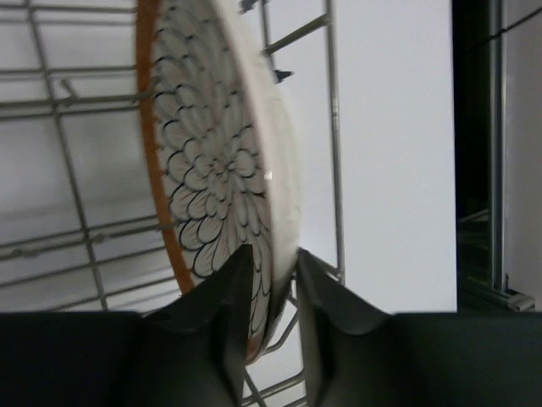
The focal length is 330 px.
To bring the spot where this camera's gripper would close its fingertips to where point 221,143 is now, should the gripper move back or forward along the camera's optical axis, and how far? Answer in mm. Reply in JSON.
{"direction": "forward", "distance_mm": 38}

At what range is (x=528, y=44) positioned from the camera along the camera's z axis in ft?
1.790

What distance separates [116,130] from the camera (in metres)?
0.278

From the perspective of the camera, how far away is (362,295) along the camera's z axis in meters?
0.432

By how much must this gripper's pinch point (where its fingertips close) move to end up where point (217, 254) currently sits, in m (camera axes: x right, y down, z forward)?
(-0.037, 0.010, 0.073)

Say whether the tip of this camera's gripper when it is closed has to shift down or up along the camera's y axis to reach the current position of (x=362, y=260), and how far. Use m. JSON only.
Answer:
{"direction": "down", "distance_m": 0.046}

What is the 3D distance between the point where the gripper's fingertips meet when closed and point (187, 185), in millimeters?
112

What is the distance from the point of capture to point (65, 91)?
0.845 ft

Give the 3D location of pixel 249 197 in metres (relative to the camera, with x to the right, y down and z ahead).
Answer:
(-0.014, -0.005, 0.167)

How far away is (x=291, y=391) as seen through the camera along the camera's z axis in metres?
0.412

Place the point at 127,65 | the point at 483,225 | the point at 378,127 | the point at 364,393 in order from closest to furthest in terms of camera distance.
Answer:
the point at 364,393, the point at 127,65, the point at 378,127, the point at 483,225

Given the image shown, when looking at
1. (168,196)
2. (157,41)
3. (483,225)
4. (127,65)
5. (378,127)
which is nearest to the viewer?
(157,41)

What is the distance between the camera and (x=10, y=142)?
0.249 m

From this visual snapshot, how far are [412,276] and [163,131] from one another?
388 millimetres

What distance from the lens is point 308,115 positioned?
355 mm

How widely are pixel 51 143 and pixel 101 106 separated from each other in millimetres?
48

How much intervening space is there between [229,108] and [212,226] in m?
0.088

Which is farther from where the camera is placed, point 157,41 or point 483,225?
point 483,225

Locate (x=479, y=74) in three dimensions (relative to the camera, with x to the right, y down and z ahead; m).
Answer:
(0.371, -0.245, 0.604)

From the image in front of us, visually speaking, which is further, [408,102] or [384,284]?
[384,284]

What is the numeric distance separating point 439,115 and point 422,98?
39 millimetres

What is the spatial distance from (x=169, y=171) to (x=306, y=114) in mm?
173

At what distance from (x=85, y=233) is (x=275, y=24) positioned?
260 millimetres

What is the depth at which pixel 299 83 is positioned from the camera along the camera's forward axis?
13.55 inches

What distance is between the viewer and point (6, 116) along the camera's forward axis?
245 mm

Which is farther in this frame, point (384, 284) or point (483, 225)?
point (483, 225)

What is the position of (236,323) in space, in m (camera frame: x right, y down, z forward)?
(-0.012, 0.034, 0.098)
